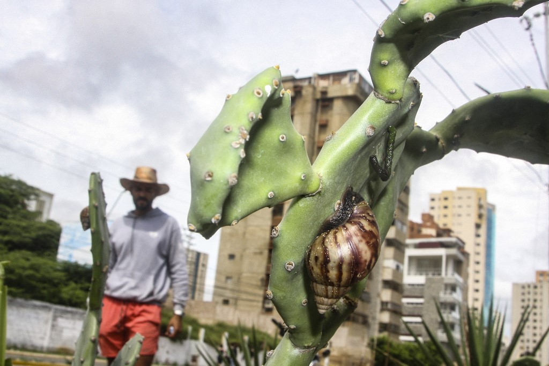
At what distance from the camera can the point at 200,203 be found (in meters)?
1.11

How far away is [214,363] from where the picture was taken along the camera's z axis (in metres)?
3.53

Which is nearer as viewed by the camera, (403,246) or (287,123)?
(287,123)

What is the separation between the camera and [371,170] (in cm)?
156

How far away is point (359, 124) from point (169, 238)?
7.09ft

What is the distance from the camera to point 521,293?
63.8 m

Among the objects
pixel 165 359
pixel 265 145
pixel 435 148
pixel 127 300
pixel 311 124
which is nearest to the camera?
pixel 265 145

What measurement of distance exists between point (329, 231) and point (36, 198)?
33052mm

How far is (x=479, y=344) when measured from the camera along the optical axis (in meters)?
3.81

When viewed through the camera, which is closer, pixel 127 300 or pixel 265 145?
pixel 265 145

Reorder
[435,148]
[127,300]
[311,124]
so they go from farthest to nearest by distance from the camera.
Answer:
[311,124] > [127,300] > [435,148]

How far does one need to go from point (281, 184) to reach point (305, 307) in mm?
369

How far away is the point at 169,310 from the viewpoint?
103 feet

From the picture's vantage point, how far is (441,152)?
1987mm

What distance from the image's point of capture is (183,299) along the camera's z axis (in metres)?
3.33

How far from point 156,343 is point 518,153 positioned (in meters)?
2.22

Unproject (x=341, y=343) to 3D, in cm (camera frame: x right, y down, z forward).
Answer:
(468, 1121, 3809)

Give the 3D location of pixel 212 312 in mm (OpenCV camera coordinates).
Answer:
(-4732, 9894, 41562)

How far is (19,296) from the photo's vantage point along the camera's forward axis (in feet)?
80.1

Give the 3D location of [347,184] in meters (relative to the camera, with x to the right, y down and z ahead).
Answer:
(0.19, 0.00, 1.44)

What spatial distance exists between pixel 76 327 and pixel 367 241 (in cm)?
2254

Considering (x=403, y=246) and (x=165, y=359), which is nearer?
(x=165, y=359)

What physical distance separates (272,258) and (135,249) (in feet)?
6.75
